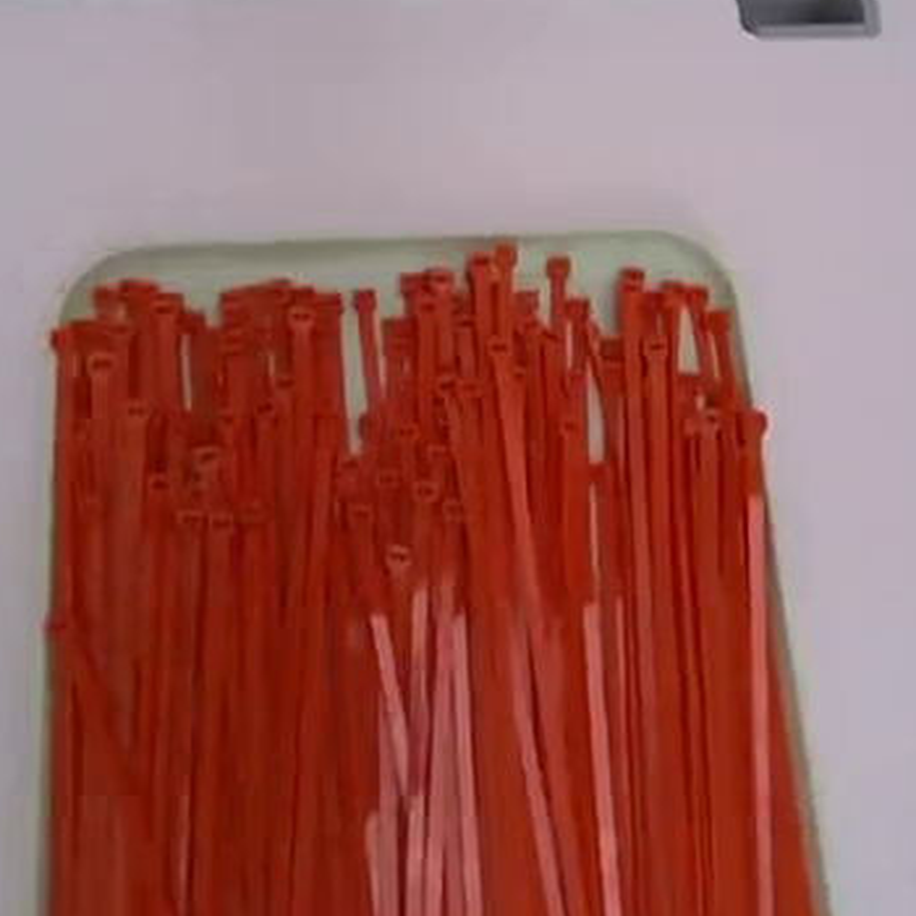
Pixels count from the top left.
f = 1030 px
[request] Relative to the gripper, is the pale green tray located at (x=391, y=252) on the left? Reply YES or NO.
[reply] YES
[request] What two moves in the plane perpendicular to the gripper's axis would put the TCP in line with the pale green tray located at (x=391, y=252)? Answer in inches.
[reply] 1.2 in to the left / 2.9 in down
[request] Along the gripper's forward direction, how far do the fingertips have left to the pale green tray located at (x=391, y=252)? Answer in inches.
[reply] 12.3 in
